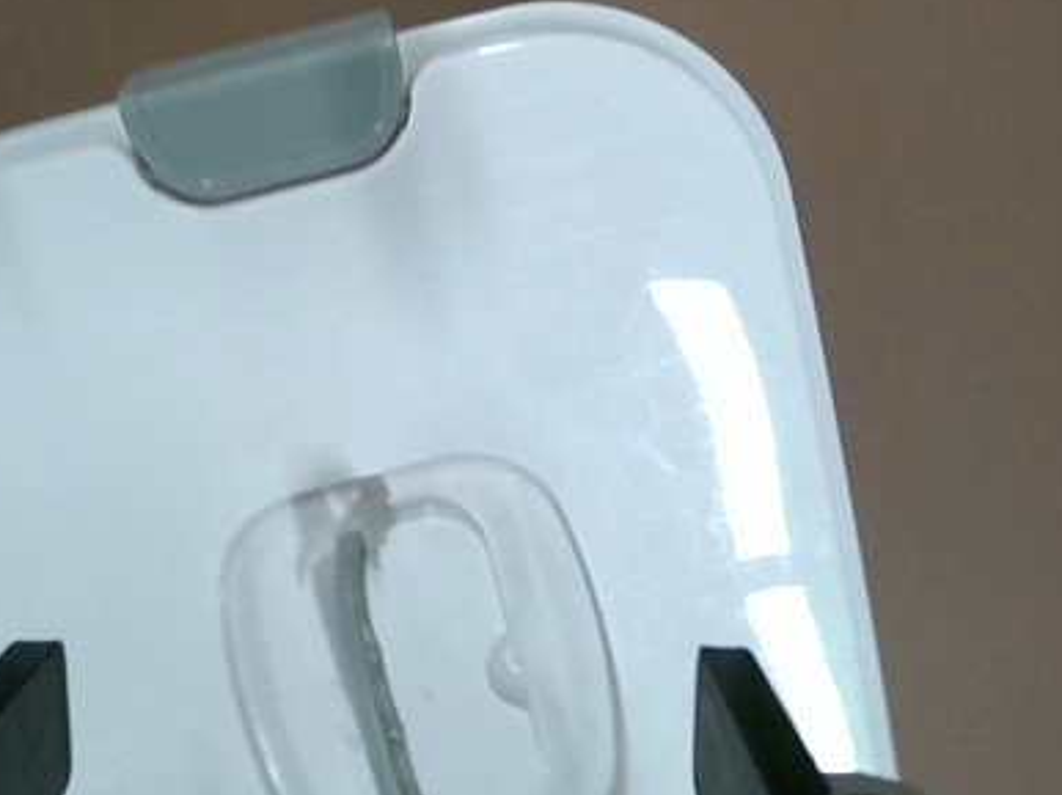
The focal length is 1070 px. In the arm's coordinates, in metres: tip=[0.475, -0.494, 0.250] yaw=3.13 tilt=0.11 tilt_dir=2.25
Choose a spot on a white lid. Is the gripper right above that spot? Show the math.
White lid: pixel (386, 342)
Spot straight below the gripper: (377, 477)
Error right in the picture ≈ 0.003 m
Error up in the picture ≈ 0.035 m
Picture right, in the arm's axes = (cos(yaw), sin(yaw)) = (cos(3.13), sin(3.13)) = (-1.000, 0.012)
Picture up, in the arm's axes = (-sin(yaw), cos(yaw)) = (-0.012, -1.000)
Move = error right * picture right + error up * picture up = 0.003 * (-1.000, 0.012) + 0.035 * (-0.012, -1.000) = (-0.003, -0.035) m
Target = tip + move = (0.475, -0.494) + (-0.003, -0.035) = (0.472, -0.529) m
Length of the move = sqrt((-0.003)^2 + (-0.035)^2) = 0.035 m
Lined up (within 0.02 m)? 0.035 >= 0.02, so no
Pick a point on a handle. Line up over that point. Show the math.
Handle: pixel (381, 711)
Spot straight below the gripper: (377, 477)
Error right in the picture ≈ -0.001 m
Error up in the picture ≈ -0.065 m
Picture right, in the arm's axes = (cos(yaw), sin(yaw)) = (cos(3.13), sin(3.13)) = (-1.000, 0.012)
Picture up, in the arm's axes = (-sin(yaw), cos(yaw)) = (-0.012, -1.000)
Move = error right * picture right + error up * picture up = -0.001 * (-1.000, 0.012) + (-0.065) * (-0.012, -1.000) = (0.002, 0.065) m
Target = tip + move = (0.475, -0.494) + (0.002, 0.065) = (0.477, -0.429) m
Length of the move = sqrt(0.002^2 + 0.065^2) = 0.065 m
Lined up to begin with (within 0.02 m)? 0.065 >= 0.02, so no
